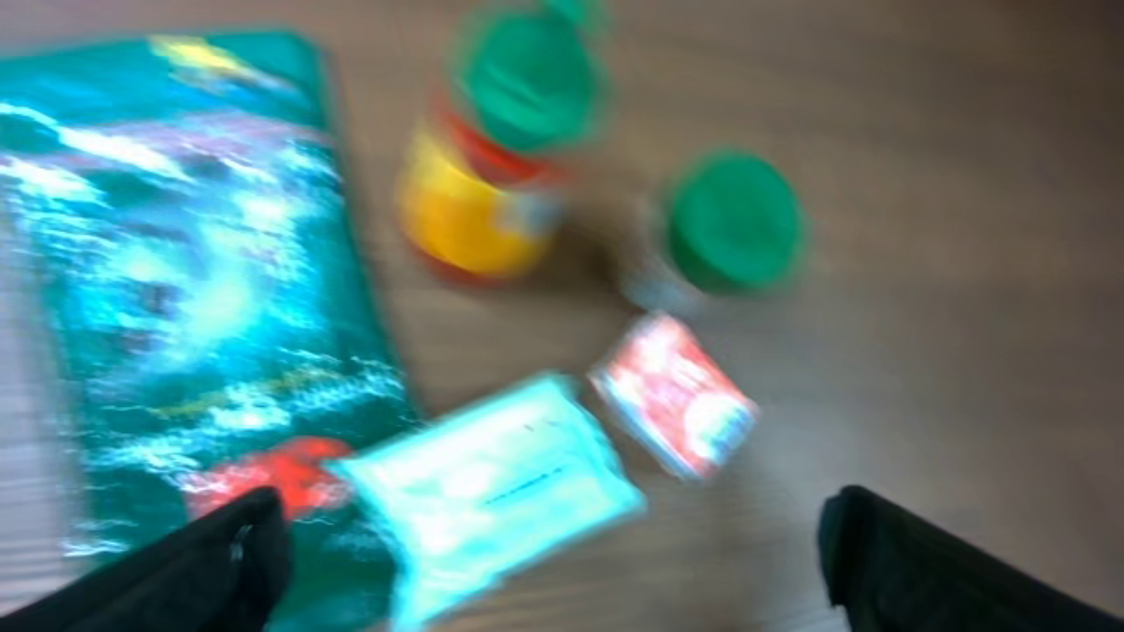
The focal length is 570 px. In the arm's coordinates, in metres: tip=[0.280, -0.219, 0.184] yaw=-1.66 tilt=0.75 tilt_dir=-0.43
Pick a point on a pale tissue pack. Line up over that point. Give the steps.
Pale tissue pack: pixel (501, 483)
Going straight down, the gripper lands at: (444, 478)
Offset right in the picture ≈ 0.026 m
Offset up in the picture ≈ -0.002 m
Picture right, in the arm's axes = (cos(yaw), sin(yaw)) = (cos(-1.66), sin(-1.66)) = (-0.089, -0.996)
Picture up, in the arm's axes = (-sin(yaw), cos(yaw)) = (0.996, -0.089)
Move = offset right × picture right + offset up × picture up = 0.026 × (-0.089, -0.996) + (-0.002) × (0.996, -0.089) = (-0.004, -0.026) m
Goal = tip + move = (0.280, -0.219) + (-0.004, -0.026) = (0.276, -0.245) m
Length of the move = √((-0.004)² + (-0.026)²) = 0.026 m
Lined up already (within 0.02 m)? 0.026 ≥ 0.02, so no
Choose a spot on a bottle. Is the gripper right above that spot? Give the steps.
Bottle: pixel (517, 107)
Going straight down, the gripper lands at: (444, 478)
Offset right in the picture ≈ 0.001 m
Offset up in the picture ≈ 0.105 m
Picture right, in the arm's axes = (cos(yaw), sin(yaw)) = (cos(-1.66), sin(-1.66)) = (-0.089, -0.996)
Picture up, in the arm's axes = (-sin(yaw), cos(yaw)) = (0.996, -0.089)
Move = offset right × picture right + offset up × picture up = 0.001 × (-0.089, -0.996) + 0.105 × (0.996, -0.089) = (0.104, -0.010) m
Goal = tip + move = (0.280, -0.219) + (0.104, -0.010) = (0.384, -0.229) m
Length of the move = √(0.104² + (-0.010)²) = 0.104 m
Lined up (within 0.02 m)? 0.104 ≥ 0.02, so no
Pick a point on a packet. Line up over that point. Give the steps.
Packet: pixel (680, 406)
Going straight down, the gripper lands at: (444, 478)
Offset right in the picture ≈ 0.118 m
Offset up in the picture ≈ 0.037 m
Picture right, in the arm's axes = (cos(yaw), sin(yaw)) = (cos(-1.66), sin(-1.66)) = (-0.089, -0.996)
Picture up, in the arm's axes = (-sin(yaw), cos(yaw)) = (0.996, -0.089)
Move = offset right × picture right + offset up × picture up = 0.118 × (-0.089, -0.996) + 0.037 × (0.996, -0.089) = (0.026, -0.121) m
Goal = tip + move = (0.280, -0.219) + (0.026, -0.121) = (0.306, -0.340) m
Length of the move = √(0.026² + (-0.121)²) = 0.124 m
Lined up already (within 0.02 m)? 0.124 ≥ 0.02, so no
